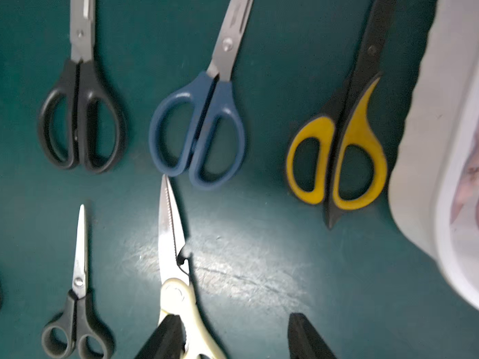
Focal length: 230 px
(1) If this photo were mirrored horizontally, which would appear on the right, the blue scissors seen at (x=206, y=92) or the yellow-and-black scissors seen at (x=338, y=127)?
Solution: The blue scissors
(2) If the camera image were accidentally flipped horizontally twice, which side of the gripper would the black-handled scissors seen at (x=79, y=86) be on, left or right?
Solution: Left
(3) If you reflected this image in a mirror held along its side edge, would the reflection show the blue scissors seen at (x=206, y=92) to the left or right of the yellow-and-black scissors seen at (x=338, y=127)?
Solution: Right
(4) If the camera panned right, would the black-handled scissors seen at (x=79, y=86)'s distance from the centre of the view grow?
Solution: Yes
